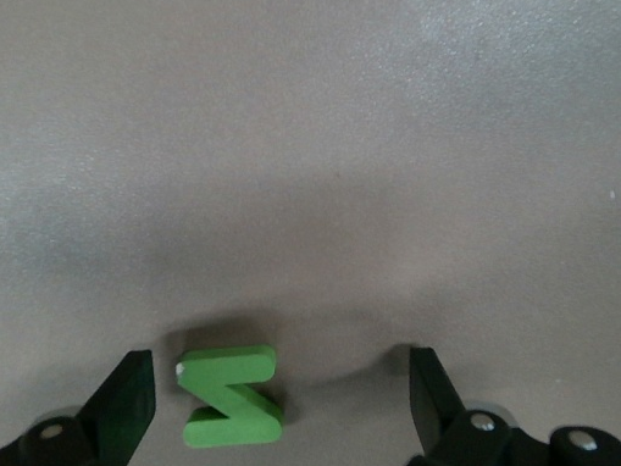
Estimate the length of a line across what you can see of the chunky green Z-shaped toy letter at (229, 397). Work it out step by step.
True size ≈ 3.1 cm
Opposite edges: (225, 348), (233, 444)
Size in the image = √((233 - 225)² + (444 - 348)²) = 96 px
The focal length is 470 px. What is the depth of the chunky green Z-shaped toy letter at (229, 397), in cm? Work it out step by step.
Distance from the camera = focal length × true size / size in the image = 470 × 3.1 / 96 = 15.2 cm
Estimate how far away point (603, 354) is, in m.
0.149
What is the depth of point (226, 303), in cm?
15.3
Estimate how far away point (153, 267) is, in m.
0.152
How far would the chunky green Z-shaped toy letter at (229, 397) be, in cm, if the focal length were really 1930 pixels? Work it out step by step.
Distance from the camera = focal length × true size / size in the image = 1930 × 3.1 / 96 = 62.3 cm
